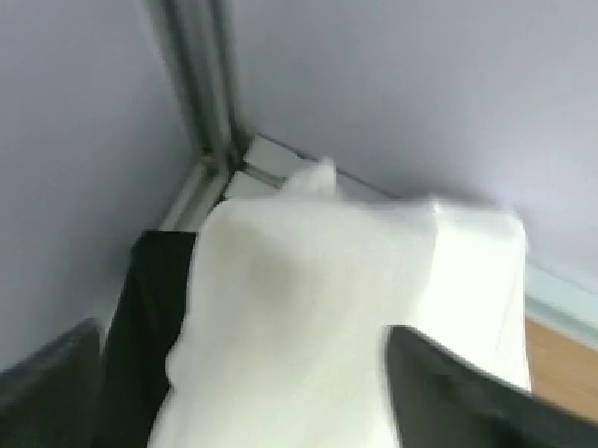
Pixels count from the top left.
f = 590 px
the spot at pixel (x=203, y=108) depth (from camera) (cm): 36.7
Euclidean the spot at pixel (x=477, y=429)–the spot at pixel (x=537, y=228) (cm): 29.3
depth reading for the spot at pixel (x=348, y=264) (cm): 30.3
